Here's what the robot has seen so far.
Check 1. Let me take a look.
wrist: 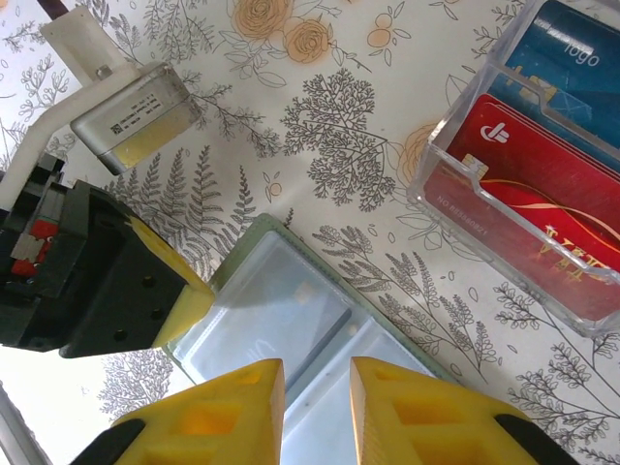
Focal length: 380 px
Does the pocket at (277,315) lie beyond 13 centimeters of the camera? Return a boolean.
True

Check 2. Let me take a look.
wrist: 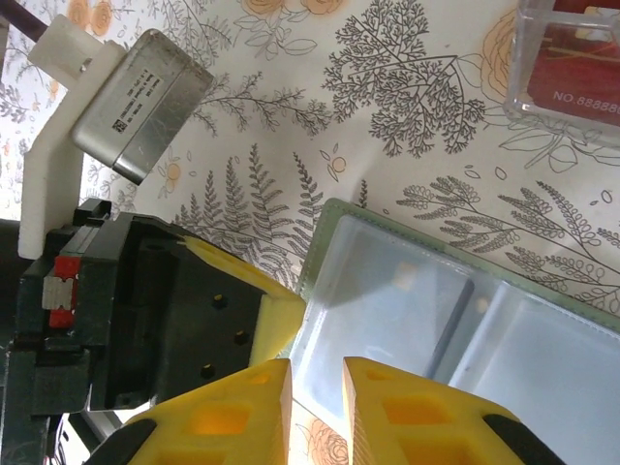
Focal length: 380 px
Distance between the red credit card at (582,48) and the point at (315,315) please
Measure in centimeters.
14

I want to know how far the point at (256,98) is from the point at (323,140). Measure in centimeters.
5

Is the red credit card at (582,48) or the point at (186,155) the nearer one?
red credit card at (582,48)

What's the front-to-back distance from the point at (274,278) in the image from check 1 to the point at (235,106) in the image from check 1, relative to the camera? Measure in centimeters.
3

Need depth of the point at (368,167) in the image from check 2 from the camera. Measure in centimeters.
18

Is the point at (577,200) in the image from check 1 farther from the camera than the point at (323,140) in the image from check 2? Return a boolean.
False

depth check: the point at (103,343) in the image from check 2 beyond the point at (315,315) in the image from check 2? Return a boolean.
False

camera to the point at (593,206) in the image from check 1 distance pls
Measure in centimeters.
13

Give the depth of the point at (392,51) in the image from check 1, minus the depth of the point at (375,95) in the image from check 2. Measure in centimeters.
3

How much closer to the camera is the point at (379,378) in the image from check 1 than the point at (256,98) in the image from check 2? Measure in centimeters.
13

